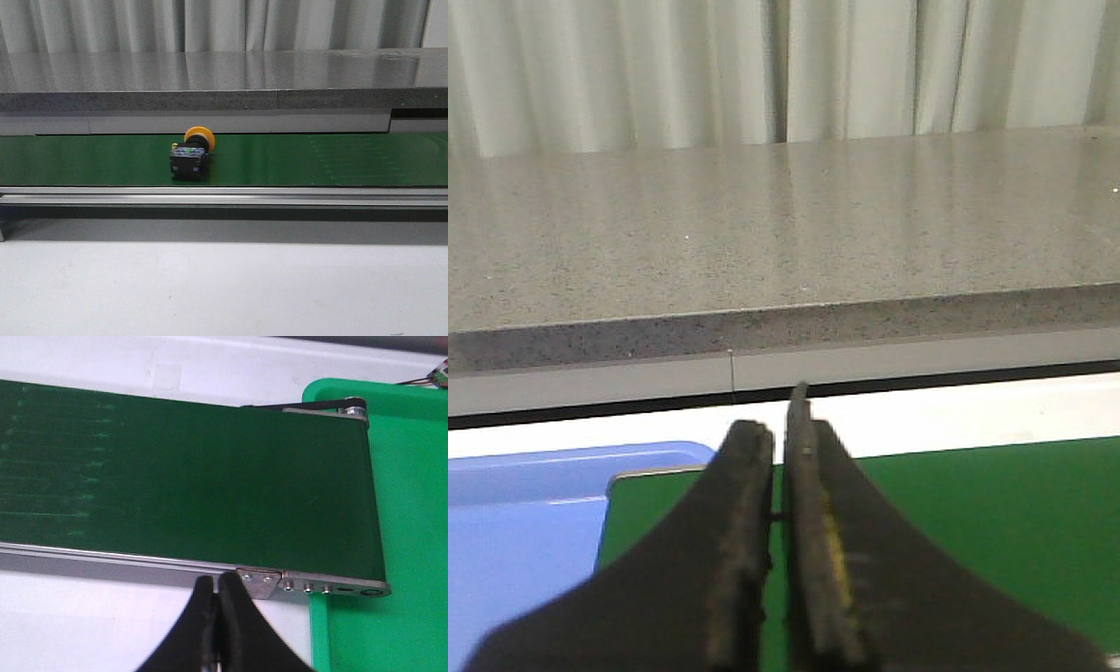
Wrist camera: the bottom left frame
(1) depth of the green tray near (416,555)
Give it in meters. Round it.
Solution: 0.39
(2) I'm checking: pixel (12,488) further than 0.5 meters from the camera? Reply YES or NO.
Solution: NO
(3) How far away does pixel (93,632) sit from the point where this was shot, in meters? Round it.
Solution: 0.33
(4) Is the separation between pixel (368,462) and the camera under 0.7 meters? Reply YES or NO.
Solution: YES
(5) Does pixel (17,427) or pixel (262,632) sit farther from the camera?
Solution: pixel (17,427)
